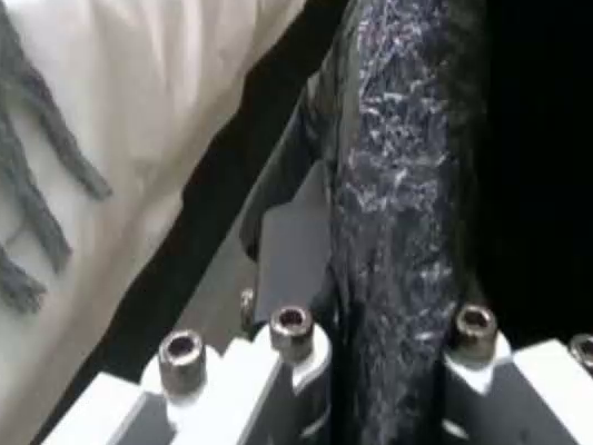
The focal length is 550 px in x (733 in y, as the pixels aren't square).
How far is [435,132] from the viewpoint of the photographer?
0.106 metres

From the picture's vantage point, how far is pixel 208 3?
0.555m

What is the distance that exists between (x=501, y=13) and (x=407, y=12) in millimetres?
47

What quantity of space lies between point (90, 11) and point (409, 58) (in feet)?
1.238

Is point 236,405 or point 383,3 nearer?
point 236,405

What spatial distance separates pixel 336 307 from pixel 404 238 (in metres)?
0.018

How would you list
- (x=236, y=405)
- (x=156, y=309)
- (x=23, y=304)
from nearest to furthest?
(x=236, y=405) < (x=23, y=304) < (x=156, y=309)

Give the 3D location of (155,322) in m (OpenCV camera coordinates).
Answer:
(-0.134, 0.071, 0.525)

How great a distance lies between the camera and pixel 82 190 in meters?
0.396

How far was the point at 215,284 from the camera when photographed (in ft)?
2.013

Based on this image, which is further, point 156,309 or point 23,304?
point 156,309

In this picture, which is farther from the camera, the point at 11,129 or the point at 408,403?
the point at 11,129

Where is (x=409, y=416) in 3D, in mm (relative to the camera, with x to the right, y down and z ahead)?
(20, 25, 94)

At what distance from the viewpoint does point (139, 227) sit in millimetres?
464

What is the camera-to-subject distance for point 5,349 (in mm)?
329

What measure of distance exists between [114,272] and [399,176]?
36.7 centimetres

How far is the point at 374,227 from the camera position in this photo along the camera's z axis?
0.106 meters

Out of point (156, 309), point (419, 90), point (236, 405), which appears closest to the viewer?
point (236, 405)

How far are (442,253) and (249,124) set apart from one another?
63.8 centimetres

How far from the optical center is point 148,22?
481 mm

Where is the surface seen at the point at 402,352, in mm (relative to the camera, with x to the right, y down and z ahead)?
(19, 17, 97)

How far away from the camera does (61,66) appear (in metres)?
0.393

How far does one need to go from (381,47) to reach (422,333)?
0.046 m
